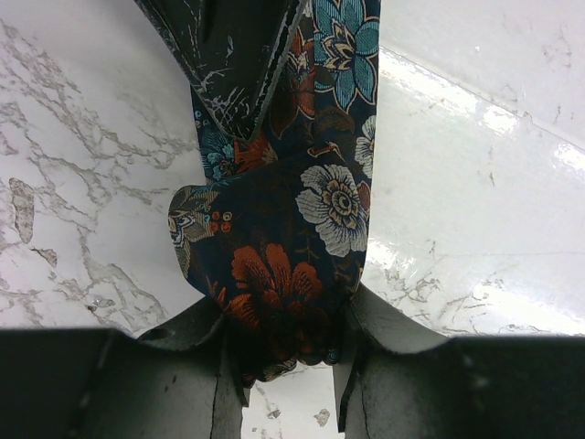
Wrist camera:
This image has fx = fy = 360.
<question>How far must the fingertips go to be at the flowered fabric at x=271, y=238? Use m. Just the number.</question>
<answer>0.052</answer>
